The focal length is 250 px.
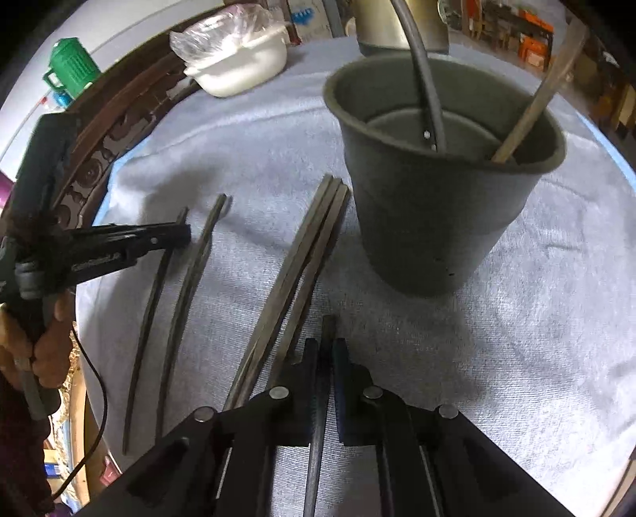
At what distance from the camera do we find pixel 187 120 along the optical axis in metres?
0.301

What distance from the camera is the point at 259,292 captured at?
0.152 metres

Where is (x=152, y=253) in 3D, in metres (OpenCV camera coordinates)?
(-0.163, -0.026, 0.194)

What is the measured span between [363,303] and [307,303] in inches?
1.26

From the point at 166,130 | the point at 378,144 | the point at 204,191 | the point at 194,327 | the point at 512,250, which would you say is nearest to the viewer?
the point at 378,144

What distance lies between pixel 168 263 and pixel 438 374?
0.217 metres

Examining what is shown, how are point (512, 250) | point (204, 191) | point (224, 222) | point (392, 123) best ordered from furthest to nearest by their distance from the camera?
point (204, 191) > point (224, 222) > point (512, 250) > point (392, 123)

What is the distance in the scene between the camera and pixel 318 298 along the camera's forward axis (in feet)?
0.463

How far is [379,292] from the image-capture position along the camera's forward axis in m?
0.135

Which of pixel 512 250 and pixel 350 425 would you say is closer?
pixel 350 425

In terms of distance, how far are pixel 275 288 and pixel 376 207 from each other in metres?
0.085

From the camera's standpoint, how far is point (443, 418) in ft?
0.204

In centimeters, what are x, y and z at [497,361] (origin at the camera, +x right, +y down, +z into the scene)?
(9.7, 4.5, 10.4)

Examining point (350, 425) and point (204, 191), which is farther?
point (204, 191)

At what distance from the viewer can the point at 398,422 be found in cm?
6.3

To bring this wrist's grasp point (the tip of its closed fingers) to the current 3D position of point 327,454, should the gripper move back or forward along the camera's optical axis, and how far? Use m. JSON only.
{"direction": "back", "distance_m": 0.020}

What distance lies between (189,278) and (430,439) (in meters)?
0.182

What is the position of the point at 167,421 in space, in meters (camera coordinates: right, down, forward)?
(-0.115, 0.105, 0.133)

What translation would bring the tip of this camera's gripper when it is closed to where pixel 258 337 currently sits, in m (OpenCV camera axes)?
(-0.038, -0.004, 0.007)

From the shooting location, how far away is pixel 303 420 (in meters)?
0.069

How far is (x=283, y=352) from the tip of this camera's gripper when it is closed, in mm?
24

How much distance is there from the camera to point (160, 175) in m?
0.244

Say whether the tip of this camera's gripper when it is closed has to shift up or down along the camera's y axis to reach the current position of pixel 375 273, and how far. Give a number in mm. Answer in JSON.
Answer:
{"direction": "up", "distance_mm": 40}

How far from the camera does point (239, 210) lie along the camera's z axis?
18.2 cm

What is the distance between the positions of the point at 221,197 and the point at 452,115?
18.3 cm

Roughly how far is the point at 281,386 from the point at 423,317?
0.274 ft
